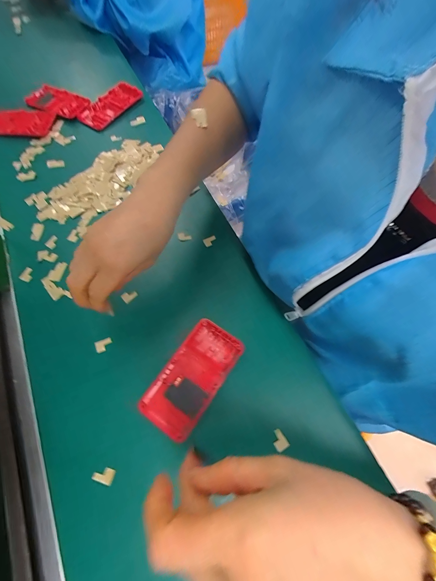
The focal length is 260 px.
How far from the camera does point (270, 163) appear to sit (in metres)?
0.239

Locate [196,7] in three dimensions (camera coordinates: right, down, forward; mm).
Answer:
(-55, -734, 664)

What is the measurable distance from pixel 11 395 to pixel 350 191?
1.278 feet

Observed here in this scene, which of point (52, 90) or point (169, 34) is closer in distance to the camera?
point (52, 90)

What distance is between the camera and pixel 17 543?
23.4 cm

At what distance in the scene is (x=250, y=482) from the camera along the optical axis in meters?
0.140

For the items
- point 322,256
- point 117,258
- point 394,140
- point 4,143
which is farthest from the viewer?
point 4,143

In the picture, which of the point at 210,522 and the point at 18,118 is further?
the point at 18,118

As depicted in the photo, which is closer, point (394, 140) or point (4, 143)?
point (394, 140)

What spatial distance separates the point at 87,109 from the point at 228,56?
33.2 centimetres

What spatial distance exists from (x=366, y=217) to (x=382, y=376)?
0.440ft

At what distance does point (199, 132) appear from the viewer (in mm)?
278

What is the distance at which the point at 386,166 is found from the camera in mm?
165

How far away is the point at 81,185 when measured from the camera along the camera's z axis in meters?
0.405

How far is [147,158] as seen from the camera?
43.1 cm

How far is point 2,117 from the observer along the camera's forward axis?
474 millimetres

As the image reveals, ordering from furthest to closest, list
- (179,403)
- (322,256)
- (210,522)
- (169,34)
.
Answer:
(169,34) → (179,403) → (322,256) → (210,522)

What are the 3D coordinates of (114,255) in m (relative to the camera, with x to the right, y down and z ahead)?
(-0.091, -0.031, 0.224)

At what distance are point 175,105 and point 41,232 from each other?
0.602 metres

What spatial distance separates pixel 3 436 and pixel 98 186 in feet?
1.140

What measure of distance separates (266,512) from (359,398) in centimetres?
20.5

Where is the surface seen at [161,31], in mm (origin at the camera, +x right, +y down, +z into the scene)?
(-141, -648, 641)

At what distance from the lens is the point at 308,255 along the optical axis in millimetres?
217
